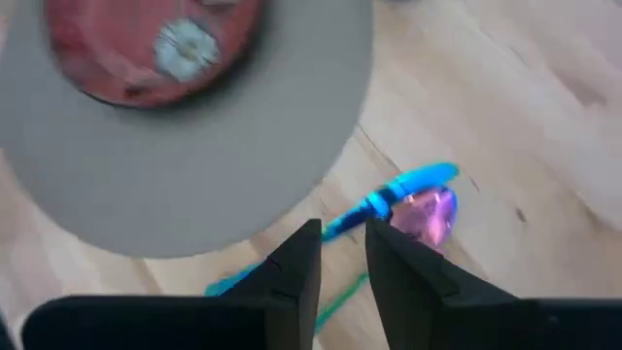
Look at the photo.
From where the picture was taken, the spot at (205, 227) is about 269mm away.
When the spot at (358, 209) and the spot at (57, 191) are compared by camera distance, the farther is the spot at (57, 191).
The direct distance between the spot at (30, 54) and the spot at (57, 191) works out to 149mm.
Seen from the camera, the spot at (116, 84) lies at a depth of 280mm.
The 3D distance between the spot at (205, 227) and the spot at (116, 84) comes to 154mm.
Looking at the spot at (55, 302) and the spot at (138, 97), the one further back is the spot at (138, 97).
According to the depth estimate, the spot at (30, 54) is 319mm from the camera.
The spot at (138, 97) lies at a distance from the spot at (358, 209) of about 210mm.
